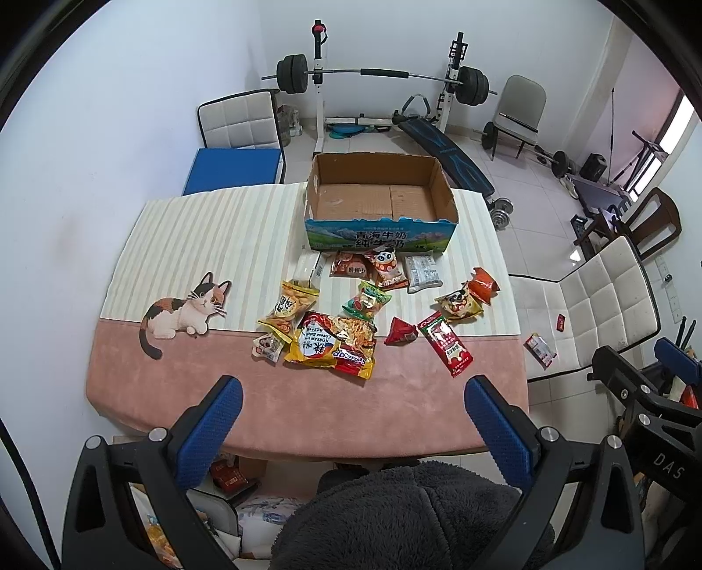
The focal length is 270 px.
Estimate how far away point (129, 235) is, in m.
0.705
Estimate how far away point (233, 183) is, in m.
1.068
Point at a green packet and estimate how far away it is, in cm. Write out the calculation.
Location: (371, 297)
Edges: (357, 294), (378, 311)
Span in pixels = sqrt((378 - 357)^2 + (311 - 294)^2) = 27 px
Real span ≈ 5.8 cm
Distance = focal length * real span / span in pixels = 270 * 5.8 / 27 = 58.0 cm
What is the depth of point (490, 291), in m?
0.558
